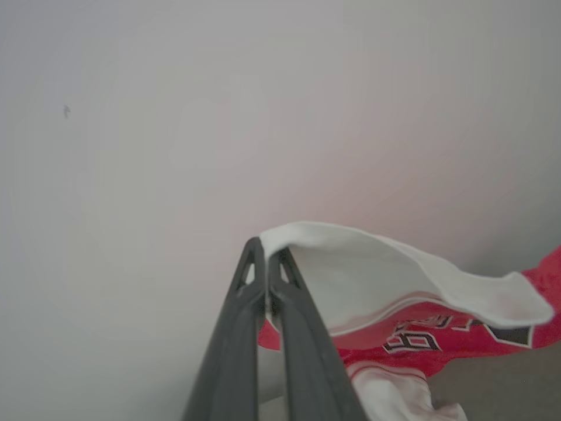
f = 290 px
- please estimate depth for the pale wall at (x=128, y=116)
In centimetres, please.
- 21.8cm.
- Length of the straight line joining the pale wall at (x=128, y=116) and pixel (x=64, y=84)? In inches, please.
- 1.9in.
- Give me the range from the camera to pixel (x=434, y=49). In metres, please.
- 0.242m.
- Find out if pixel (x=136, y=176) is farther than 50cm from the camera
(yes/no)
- No.
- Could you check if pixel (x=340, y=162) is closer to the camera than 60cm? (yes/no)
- Yes.
